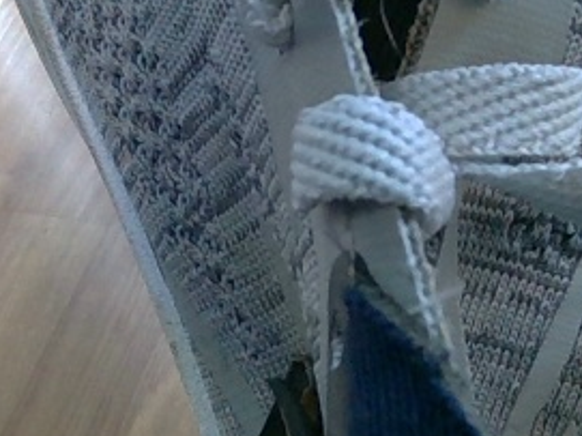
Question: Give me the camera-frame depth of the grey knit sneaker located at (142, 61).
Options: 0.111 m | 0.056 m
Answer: 0.111 m

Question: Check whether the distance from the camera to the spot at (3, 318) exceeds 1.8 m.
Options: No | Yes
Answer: No

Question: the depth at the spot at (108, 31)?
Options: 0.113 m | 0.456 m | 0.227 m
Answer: 0.113 m

